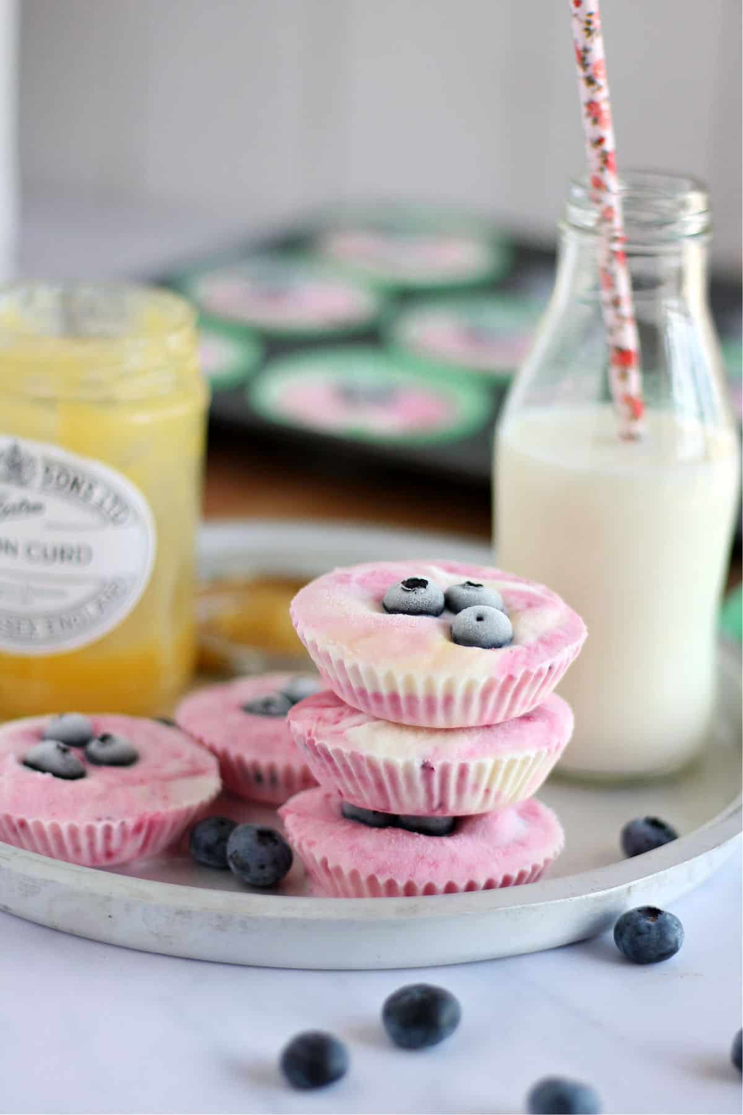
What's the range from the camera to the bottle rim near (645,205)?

Roughly 588 millimeters

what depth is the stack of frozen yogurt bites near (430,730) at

Roughly 496 millimeters

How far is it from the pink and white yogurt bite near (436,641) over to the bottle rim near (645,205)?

Roughly 161 millimeters

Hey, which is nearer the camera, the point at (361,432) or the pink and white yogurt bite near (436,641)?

The pink and white yogurt bite near (436,641)

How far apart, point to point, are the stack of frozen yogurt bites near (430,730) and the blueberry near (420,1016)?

Roughly 65 millimeters

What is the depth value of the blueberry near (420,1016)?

Roughly 474 millimeters

